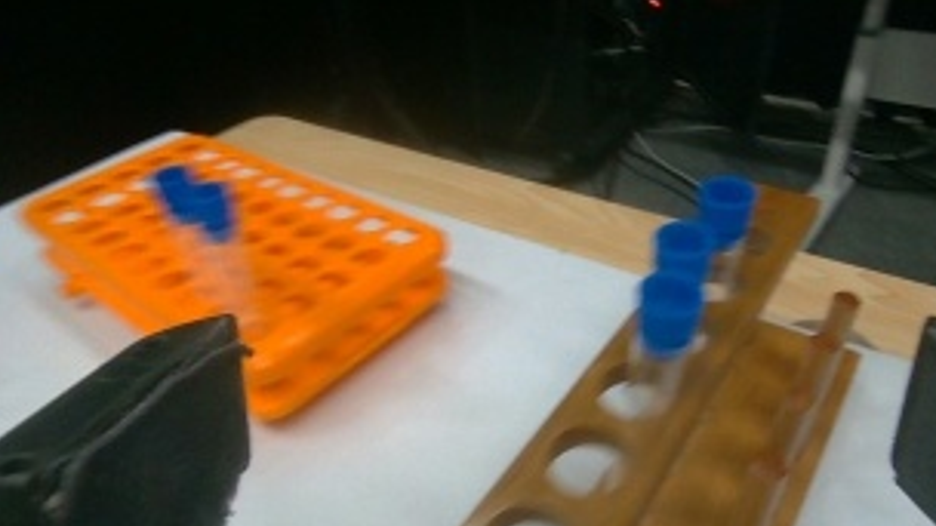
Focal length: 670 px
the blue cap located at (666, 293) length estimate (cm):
2
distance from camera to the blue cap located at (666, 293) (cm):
17
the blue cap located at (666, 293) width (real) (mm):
14
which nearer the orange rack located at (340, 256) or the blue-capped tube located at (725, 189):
blue-capped tube
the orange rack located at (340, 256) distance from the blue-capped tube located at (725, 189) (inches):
8
